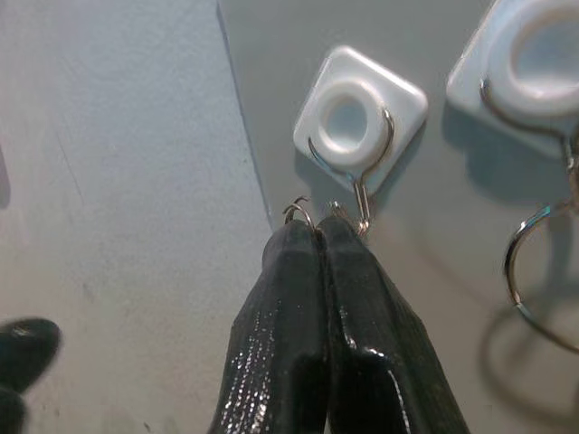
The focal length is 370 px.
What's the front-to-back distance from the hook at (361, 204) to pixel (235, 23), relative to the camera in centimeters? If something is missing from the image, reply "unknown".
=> 2.1 centimeters
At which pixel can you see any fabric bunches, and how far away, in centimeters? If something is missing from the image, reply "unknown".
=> unknown
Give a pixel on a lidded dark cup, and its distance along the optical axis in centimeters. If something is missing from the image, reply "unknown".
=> unknown
